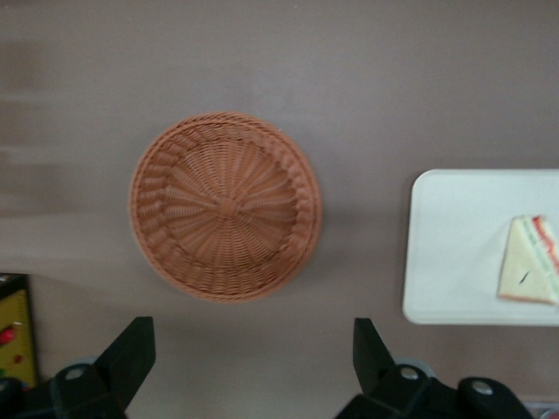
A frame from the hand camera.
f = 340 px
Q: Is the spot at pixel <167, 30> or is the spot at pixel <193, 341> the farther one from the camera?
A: The spot at pixel <193, 341>.
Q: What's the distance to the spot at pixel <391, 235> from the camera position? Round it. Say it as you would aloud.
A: Fifty-seven centimetres.
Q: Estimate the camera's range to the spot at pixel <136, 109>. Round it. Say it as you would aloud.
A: Fifty-four centimetres.
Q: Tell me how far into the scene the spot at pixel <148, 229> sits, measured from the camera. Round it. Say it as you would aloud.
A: Fifty-three centimetres.
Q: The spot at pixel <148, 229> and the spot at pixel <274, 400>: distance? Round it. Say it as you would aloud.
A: Forty centimetres.
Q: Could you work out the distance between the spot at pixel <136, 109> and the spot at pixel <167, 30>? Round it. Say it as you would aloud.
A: Thirteen centimetres.
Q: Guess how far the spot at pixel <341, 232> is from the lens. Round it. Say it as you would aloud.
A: Fifty-seven centimetres.
